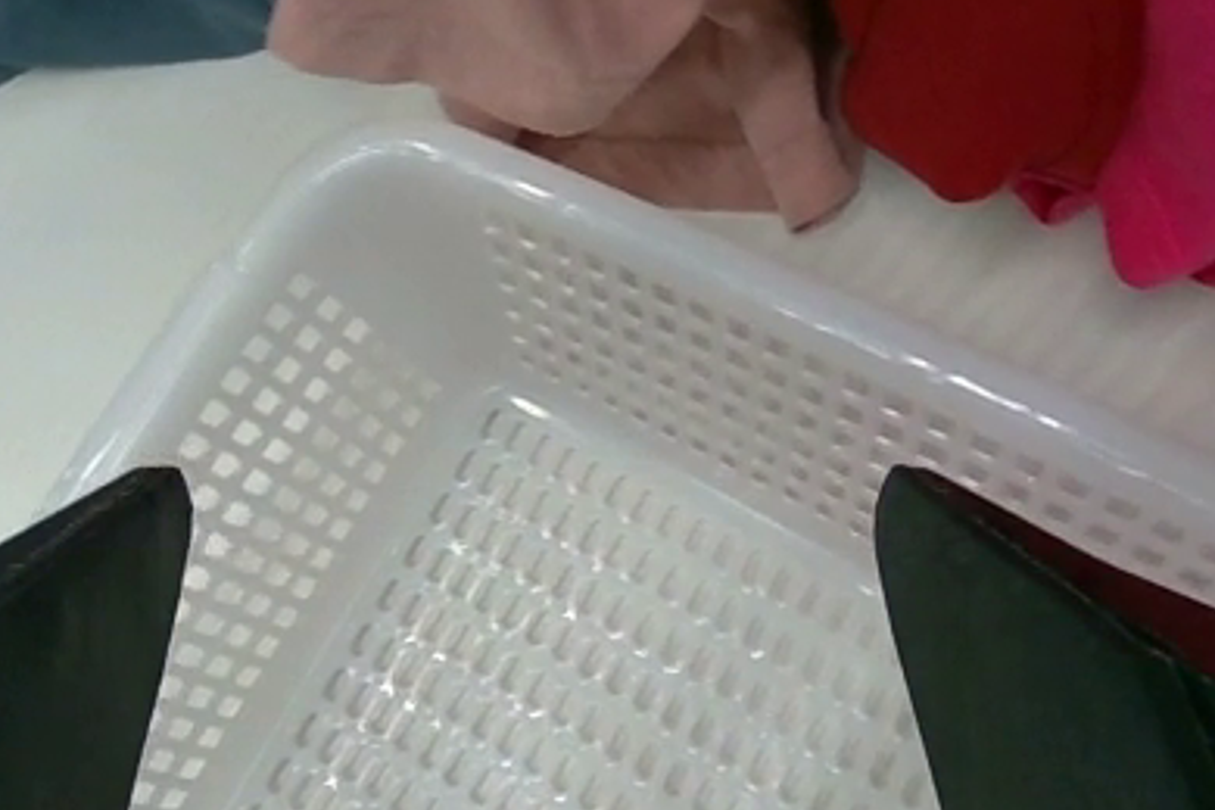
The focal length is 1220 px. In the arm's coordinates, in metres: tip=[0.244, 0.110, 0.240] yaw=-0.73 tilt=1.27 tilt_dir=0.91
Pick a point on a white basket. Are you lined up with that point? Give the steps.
White basket: at (534, 761)
Going straight down, the gripper lands at: (710, 696)
Gap right in the picture ≈ -0.053 m
Gap up in the picture ≈ -0.018 m
Picture right, in the arm's axes = (cos(yaw), sin(yaw)) = (cos(-0.73), sin(-0.73)) = (0.745, -0.667)
Picture up, in the arm's axes = (-sin(yaw), cos(yaw)) = (0.667, 0.745)
Move = gap right × picture right + gap up × picture up = -0.053 × (0.745, -0.667) + (-0.018) × (0.667, 0.745) = (-0.051, 0.022) m
Goal = tip + move = (0.244, 0.110) + (-0.051, 0.022) = (0.193, 0.132) m
Length of the move = √((-0.051)² + 0.022²) = 0.056 m
Lined up (within 0.02 m)? 0.056 ≥ 0.02, so no
